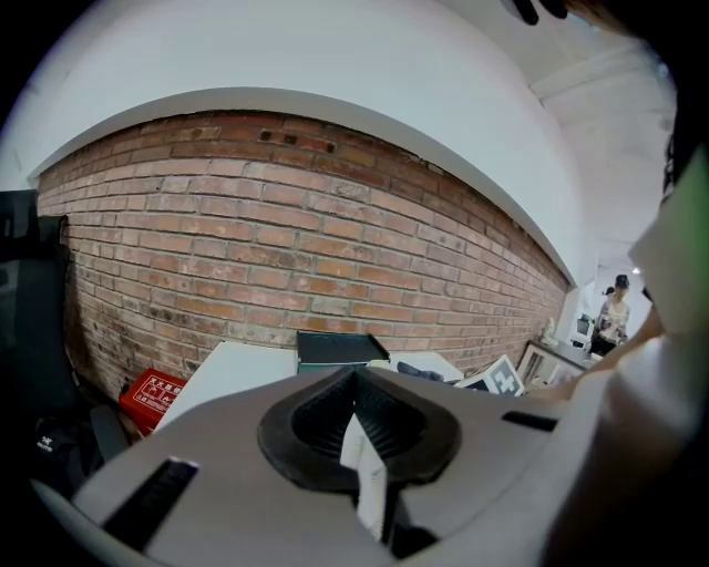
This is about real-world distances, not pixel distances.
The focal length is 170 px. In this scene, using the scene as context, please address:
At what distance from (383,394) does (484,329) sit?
0.952 meters

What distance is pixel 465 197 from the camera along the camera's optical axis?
55.3cm

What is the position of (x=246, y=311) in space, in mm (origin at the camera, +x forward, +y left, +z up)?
(440, 316, -85)

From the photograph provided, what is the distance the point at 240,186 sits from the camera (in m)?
0.375

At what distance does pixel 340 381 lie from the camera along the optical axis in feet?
0.287

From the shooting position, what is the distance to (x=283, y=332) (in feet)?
1.569

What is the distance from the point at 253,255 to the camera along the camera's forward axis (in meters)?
0.419

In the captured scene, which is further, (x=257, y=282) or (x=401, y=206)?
(x=401, y=206)

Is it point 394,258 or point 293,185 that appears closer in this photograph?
point 293,185

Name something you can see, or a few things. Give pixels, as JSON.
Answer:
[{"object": "person", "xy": [613, 311]}]

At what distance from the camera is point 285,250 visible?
44.0 centimetres

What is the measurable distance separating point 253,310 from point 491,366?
1.825ft

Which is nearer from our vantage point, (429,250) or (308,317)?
(308,317)

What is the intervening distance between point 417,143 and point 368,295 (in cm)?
48.0

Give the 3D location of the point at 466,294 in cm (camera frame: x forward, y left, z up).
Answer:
(64.0, -48.6, -4.8)

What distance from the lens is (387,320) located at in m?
0.559

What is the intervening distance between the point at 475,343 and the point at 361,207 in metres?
0.854

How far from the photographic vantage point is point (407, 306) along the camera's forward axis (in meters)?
0.569
